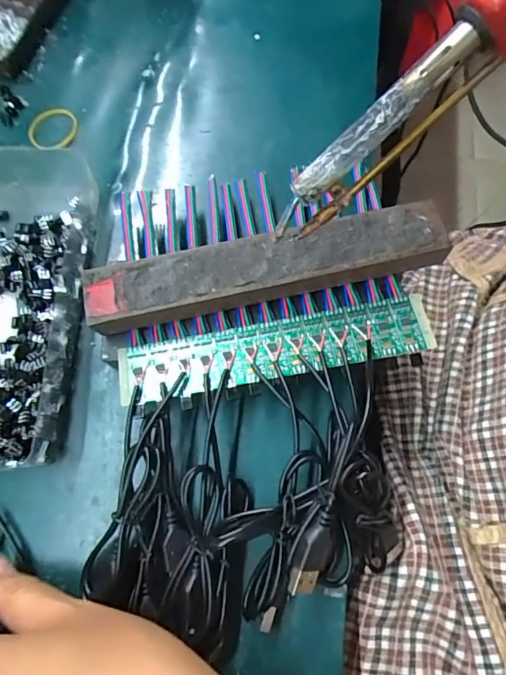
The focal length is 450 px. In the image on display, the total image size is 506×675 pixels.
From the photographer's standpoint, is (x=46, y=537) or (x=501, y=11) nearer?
(x=501, y=11)

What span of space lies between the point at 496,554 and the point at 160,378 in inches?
8.40

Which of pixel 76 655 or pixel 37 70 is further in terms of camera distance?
pixel 37 70

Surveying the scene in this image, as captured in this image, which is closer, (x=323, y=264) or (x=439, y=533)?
(x=323, y=264)

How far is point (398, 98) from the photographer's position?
0.172 meters

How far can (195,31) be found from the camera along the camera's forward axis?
12.80 inches

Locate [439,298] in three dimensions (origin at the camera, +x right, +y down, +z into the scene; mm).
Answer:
(139, -29, 338)

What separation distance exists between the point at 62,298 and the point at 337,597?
0.717 ft

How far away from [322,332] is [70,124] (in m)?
0.226

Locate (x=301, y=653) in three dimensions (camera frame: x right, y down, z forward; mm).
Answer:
(23, 150, 214)

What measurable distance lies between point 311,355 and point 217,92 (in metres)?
0.201

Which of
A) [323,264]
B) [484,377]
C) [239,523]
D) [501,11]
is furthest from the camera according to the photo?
[484,377]

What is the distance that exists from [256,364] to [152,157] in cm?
16.2

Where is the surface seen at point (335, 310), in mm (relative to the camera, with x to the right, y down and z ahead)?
(45, -15, 247)

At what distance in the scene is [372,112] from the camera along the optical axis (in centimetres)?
17.7

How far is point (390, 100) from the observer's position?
174 mm

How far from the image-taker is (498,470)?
264 millimetres

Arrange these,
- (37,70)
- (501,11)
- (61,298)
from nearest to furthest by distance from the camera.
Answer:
(501,11), (61,298), (37,70)

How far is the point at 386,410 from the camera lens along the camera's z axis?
31.7cm

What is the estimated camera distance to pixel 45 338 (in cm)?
25.7

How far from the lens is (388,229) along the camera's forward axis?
0.238m

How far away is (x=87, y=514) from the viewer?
0.779 ft

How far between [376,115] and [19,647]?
0.237 metres
